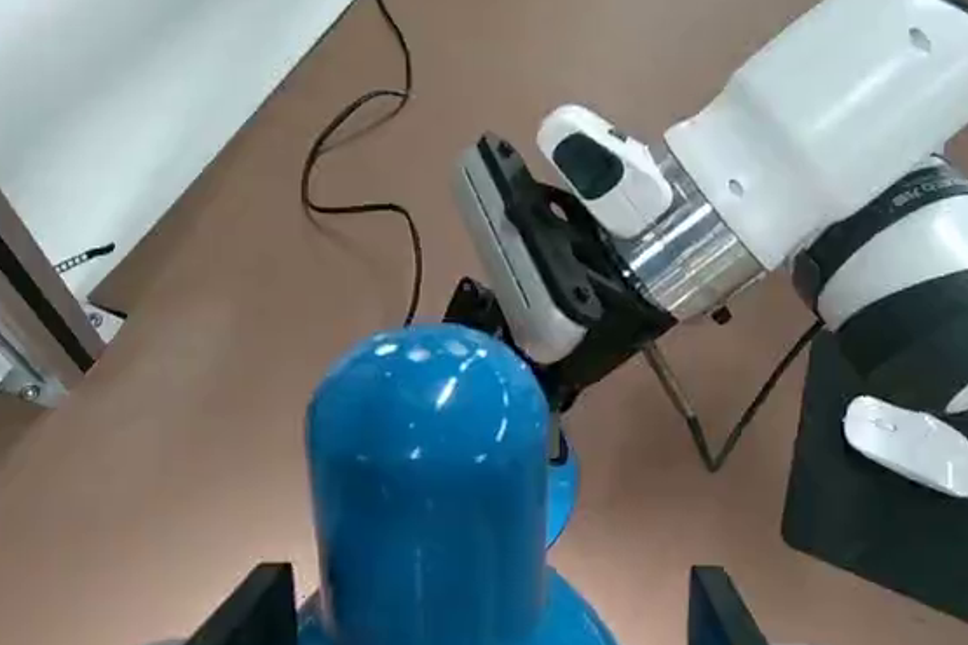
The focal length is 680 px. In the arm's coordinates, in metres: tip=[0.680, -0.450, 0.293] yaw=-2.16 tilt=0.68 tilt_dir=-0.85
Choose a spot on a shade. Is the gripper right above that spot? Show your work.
Shade: pixel (426, 555)
Going straight down, the gripper lands at: (496, 575)
Error right in the image ~ -0.017 m
Error up in the image ~ -0.003 m
Image right, in the arm's axes = (cos(yaw), sin(yaw)) = (cos(-2.16), sin(-2.16)) = (-0.556, -0.831)
Image up, in the arm's axes = (-sin(yaw), cos(yaw)) = (0.831, -0.556)
Move = error right * image right + error up * image up = -0.017 * (-0.556, -0.831) + (-0.003) * (0.831, -0.556) = (0.007, 0.016) m
New position = tip + move = (0.680, -0.450) + (0.007, 0.016) = (0.687, -0.434) m
Length of the move = sqrt(0.007**2 + 0.016**2) = 0.017 m
Lined up (within 0.02 m)? 0.017 < 0.02, so yes
